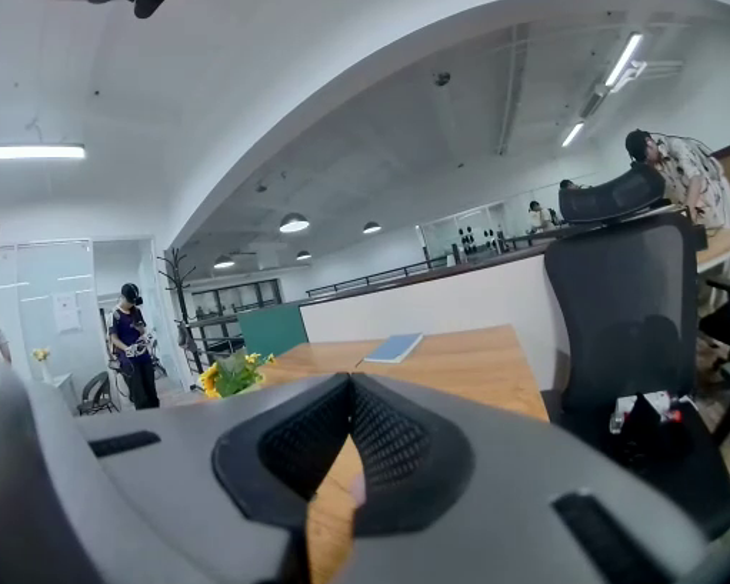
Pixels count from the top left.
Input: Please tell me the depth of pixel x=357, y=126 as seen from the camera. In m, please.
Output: 2.81 m.
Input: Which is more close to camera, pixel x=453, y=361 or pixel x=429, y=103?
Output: Pixel x=453, y=361.
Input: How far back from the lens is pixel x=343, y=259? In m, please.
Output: 5.16 m.
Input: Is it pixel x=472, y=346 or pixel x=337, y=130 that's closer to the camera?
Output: Pixel x=472, y=346.
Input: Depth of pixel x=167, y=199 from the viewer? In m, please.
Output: 2.35 m.
